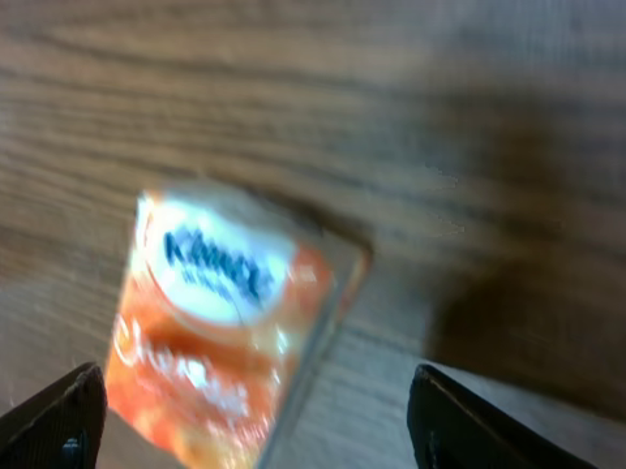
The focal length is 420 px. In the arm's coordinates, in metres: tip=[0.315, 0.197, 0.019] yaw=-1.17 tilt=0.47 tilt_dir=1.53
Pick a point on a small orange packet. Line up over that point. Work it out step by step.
Small orange packet: pixel (245, 278)
Where the gripper would land: (257, 383)
Error right in the image ≈ -0.003 m
Error up in the image ≈ 0.025 m
Image right, in the arm's axes = (cos(yaw), sin(yaw)) = (cos(-1.17), sin(-1.17)) = (0.390, -0.921)
Image up, in the arm's axes = (-sin(yaw), cos(yaw)) = (0.921, 0.390)
Move = error right × image right + error up × image up = -0.003 × (0.390, -0.921) + 0.025 × (0.921, 0.390) = (0.022, 0.013) m
Target = tip + move = (0.315, 0.197) + (0.022, 0.013) = (0.337, 0.210) m
Length of the move = √(0.022² + 0.013²) = 0.026 m
Lined up before moving (within 0.02 m)? 0.026 ≥ 0.02, so no
